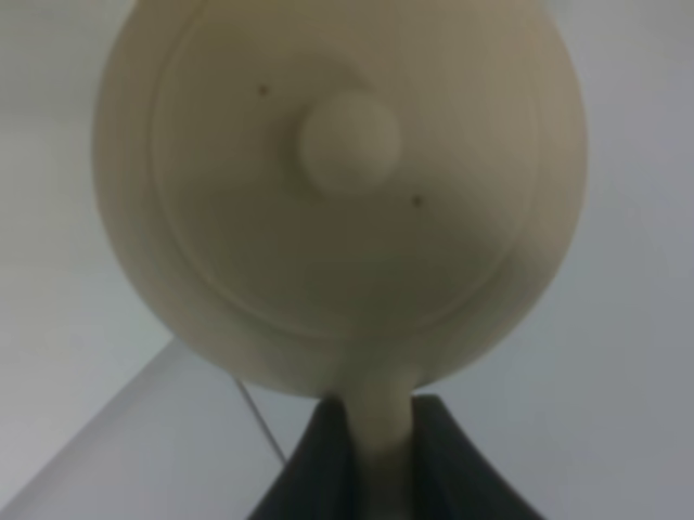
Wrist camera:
Prompt: What distance is the point at (236, 469) from the camera at (cm)? No need to be exact. Format: JSON
Response: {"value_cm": 36}

Prompt: I want to know how far the point at (672, 221) is from the camera. Give it in cm. No need to be exact. Format: JSON
Response: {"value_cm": 30}

Prompt: Judge whether the point at (542, 419) lies more than 18 cm away from the camera. Format: JSON
Response: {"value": true}

Prompt: Could you estimate how far the point at (51, 90) is from the camera (cm)? No need to be exact. Format: JSON
Response: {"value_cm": 20}

